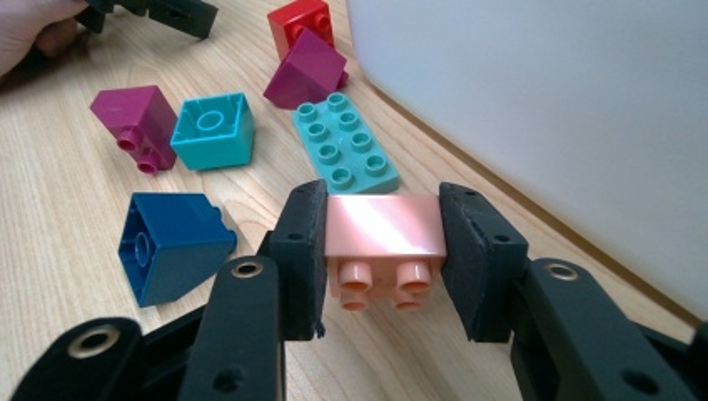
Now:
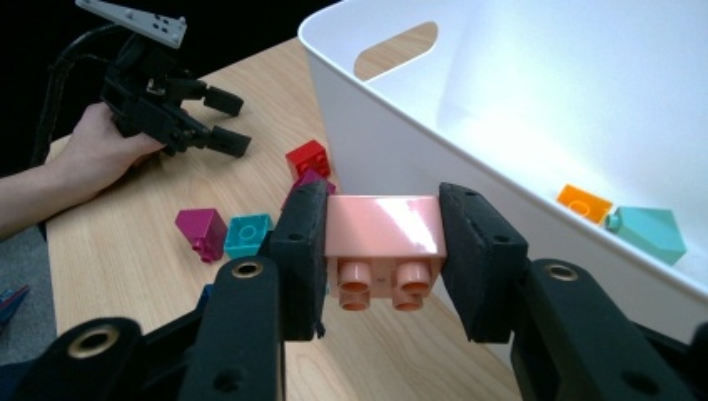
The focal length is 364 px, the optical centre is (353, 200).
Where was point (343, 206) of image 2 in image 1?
moved
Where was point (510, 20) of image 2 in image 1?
out of view
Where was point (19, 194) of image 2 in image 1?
out of view
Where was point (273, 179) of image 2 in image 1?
[250, 63]
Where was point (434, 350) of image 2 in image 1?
hidden
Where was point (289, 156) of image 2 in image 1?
[273, 17]
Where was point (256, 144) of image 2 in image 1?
[225, 22]
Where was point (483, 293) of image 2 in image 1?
on the gripper
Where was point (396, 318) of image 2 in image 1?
hidden
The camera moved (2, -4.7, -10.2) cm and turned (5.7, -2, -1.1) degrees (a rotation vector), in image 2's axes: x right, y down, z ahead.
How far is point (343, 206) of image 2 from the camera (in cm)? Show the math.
Match in image 1: it moved, so can't triangulate
Estimated depth: about 10.3 cm
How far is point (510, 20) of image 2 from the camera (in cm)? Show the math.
Match in image 1: out of view, so can't triangulate
Estimated depth: about 27.9 cm
